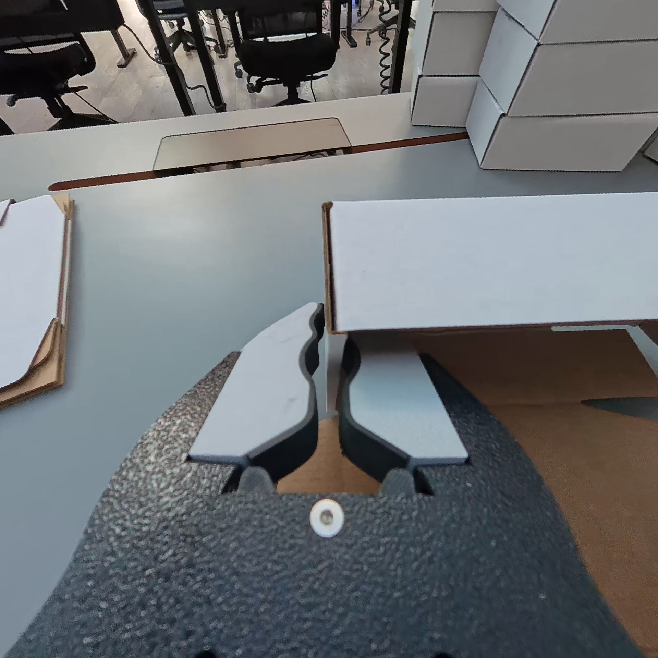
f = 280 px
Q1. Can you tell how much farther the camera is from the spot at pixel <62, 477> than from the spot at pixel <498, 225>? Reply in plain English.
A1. My estimate is 7.0 cm.

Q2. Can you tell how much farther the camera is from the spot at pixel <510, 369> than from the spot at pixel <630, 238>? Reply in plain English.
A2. My estimate is 8.4 cm.

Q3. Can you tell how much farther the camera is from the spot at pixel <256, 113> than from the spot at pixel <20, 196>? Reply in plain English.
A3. My estimate is 11.0 cm.

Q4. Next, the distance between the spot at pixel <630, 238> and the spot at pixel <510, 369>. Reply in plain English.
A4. They're about 10.1 cm apart.

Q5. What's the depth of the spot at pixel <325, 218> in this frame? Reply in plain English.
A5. Somewhere near 9.6 cm.

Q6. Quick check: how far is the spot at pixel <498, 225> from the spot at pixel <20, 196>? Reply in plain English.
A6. Somewhere around 48.7 cm.

